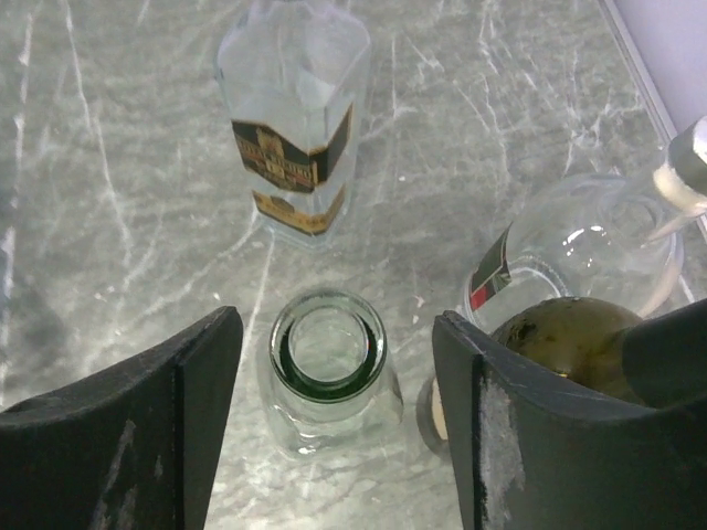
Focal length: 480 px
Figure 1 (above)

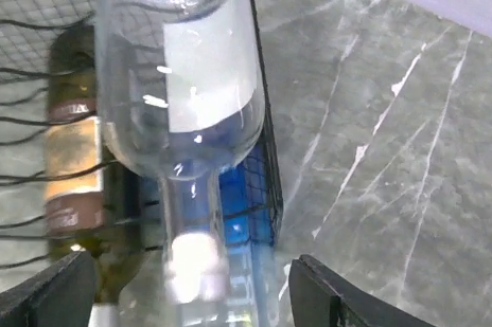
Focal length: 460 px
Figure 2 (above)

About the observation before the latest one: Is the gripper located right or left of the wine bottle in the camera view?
left

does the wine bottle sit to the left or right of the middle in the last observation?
left

